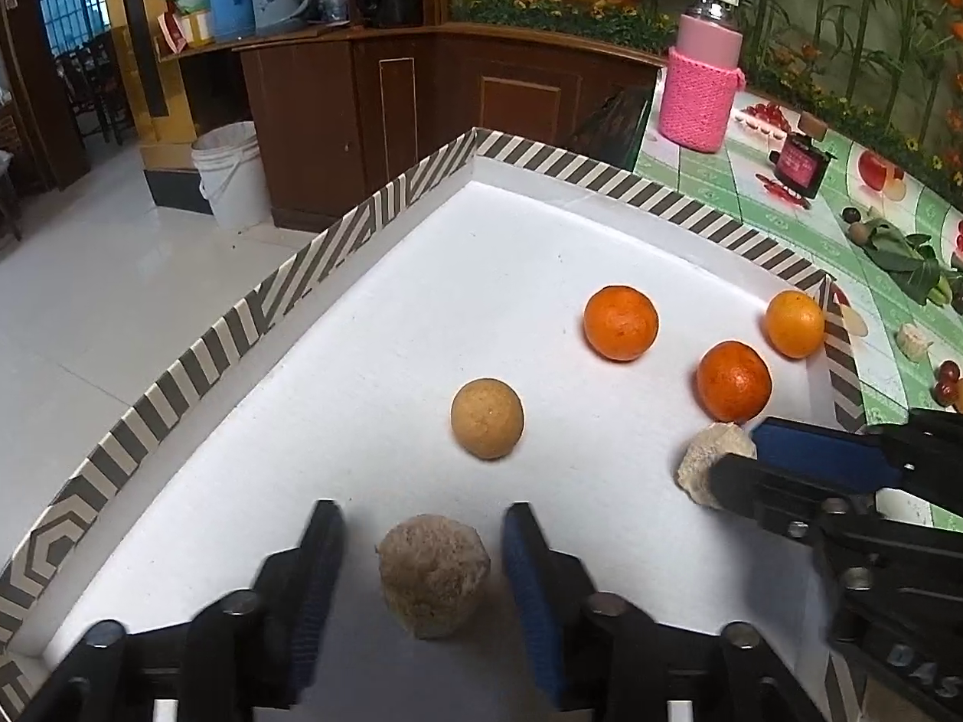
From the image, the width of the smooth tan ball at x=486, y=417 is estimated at 2.3 centimeters.
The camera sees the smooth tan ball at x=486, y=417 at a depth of 13.9 centimeters.
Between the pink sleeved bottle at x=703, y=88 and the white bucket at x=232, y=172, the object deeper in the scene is the white bucket.
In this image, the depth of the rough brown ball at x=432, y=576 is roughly 10.9 centimeters.
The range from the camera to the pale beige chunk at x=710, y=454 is 13.0 centimeters.
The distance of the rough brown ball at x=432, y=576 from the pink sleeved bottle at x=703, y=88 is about 49.2 centimeters.
